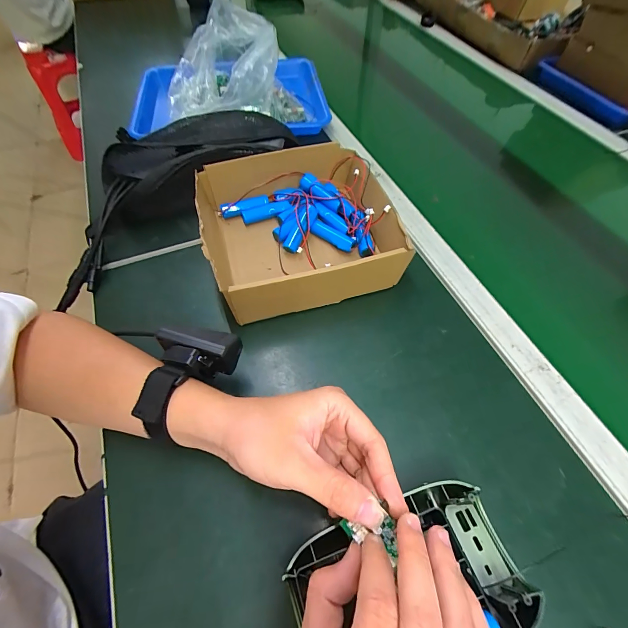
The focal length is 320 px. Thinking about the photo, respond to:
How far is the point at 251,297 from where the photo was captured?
0.32 metres

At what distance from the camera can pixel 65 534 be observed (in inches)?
14.20

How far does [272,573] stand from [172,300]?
297 millimetres

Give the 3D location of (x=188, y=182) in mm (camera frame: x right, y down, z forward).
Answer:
(-162, -169, 417)

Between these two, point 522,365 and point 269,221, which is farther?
point 269,221

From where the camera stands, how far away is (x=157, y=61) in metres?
0.80

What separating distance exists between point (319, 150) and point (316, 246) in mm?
131

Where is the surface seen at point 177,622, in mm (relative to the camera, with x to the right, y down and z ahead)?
(-99, 224, 236)

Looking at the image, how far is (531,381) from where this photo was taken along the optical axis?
1.091ft

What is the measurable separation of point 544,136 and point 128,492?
3.493 ft

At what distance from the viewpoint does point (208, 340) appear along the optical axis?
28.2cm

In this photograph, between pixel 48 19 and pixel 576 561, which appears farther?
pixel 48 19

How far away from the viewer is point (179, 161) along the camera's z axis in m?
0.41

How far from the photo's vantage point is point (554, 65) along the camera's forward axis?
69.2 centimetres

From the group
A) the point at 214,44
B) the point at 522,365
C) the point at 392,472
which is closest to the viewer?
the point at 392,472

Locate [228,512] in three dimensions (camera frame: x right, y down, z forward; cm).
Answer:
(-7.1, 16.7, 27.3)

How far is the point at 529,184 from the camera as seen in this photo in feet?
2.54

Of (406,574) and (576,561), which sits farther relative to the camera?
(576,561)

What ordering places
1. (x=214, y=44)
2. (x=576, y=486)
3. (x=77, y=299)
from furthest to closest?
(x=214, y=44), (x=77, y=299), (x=576, y=486)

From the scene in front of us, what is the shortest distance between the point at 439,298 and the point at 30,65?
6.426 feet

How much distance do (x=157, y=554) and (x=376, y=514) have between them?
7.38 inches

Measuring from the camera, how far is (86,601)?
13.13 inches

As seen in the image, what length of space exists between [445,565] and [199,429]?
0.568ft
